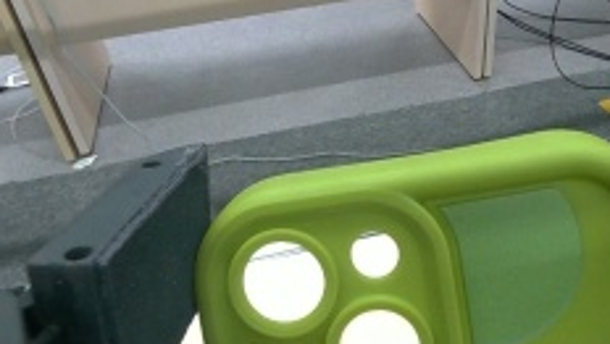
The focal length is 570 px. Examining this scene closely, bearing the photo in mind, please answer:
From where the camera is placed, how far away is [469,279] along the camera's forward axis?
0.082 m

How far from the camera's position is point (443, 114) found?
5.211 feet

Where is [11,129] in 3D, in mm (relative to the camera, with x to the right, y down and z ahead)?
(-859, -128, 1809)

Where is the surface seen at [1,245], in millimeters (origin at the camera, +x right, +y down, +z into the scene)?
(-696, 168, 1437)

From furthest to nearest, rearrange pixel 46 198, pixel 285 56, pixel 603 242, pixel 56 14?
pixel 285 56
pixel 46 198
pixel 56 14
pixel 603 242

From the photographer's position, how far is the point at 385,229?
8.2cm

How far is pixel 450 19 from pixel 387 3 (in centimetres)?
47.4

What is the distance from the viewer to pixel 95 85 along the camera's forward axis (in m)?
1.812

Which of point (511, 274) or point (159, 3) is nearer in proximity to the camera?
point (511, 274)

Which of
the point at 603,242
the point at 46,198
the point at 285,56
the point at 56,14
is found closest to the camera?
the point at 603,242

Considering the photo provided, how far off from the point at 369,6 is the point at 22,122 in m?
1.279

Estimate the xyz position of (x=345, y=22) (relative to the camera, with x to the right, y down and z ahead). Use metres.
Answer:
(0.159, -0.572, 2.152)

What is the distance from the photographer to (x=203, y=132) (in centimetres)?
168.3

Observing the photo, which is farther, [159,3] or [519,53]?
[519,53]

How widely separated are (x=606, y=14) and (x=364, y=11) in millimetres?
904

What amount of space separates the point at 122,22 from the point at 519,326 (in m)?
1.506

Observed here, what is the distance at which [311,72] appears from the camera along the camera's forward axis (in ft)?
6.175

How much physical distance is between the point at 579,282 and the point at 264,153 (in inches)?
58.82

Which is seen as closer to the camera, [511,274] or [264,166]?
[511,274]

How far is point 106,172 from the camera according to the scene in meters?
1.596

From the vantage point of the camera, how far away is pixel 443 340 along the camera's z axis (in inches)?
3.20

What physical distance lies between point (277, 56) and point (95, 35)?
682 millimetres

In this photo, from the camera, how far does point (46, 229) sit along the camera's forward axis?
1456mm
